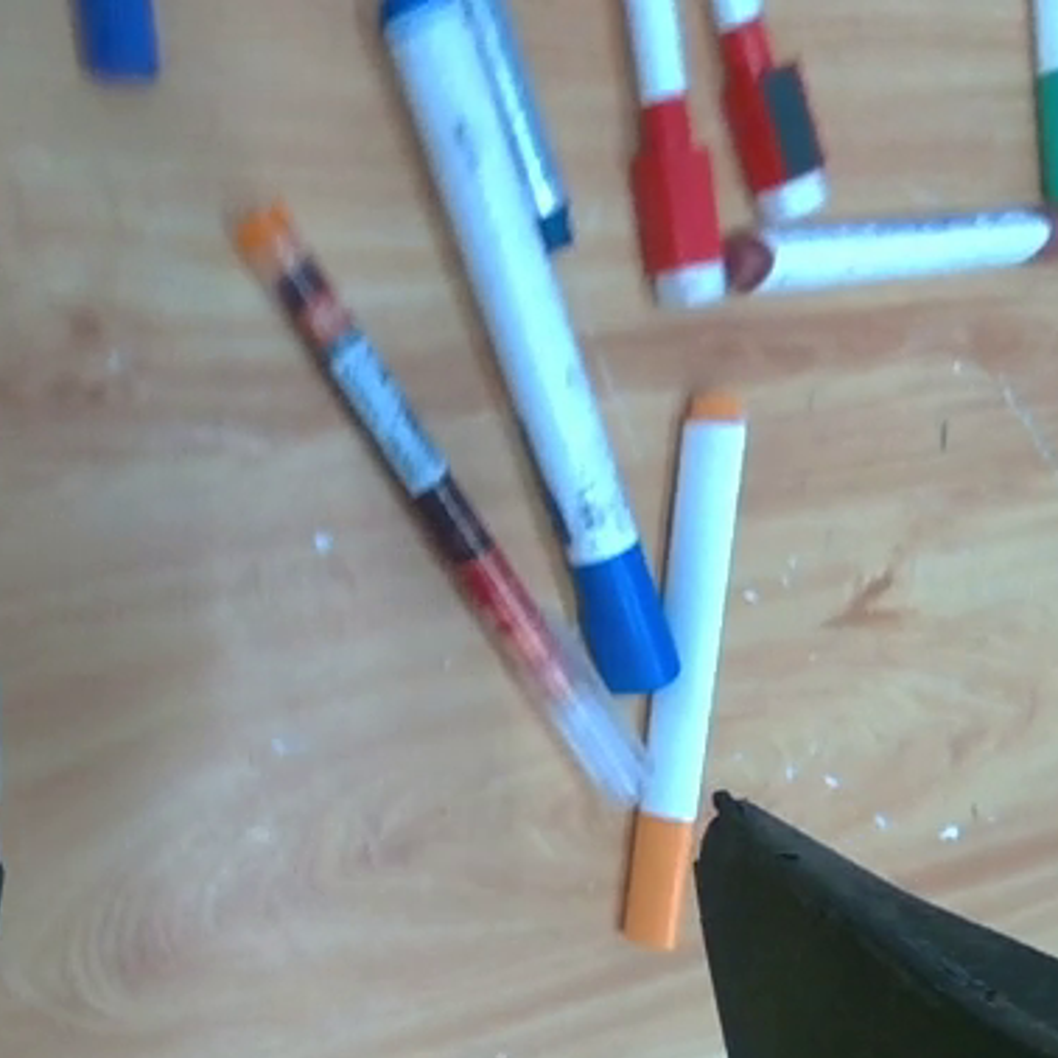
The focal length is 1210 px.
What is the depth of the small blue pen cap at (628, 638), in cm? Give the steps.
Real span ≈ 3.0 cm
Opposite edges: (604, 563), (647, 694)
Apparent span = √((647 - 604)² + (694 - 563)²) = 138 px
Distance from the camera = focal length × real span / apparent span = 1210 × 3.0 / 138 = 26.3 cm
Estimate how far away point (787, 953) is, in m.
0.117
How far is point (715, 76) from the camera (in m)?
0.253
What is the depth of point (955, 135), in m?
0.285
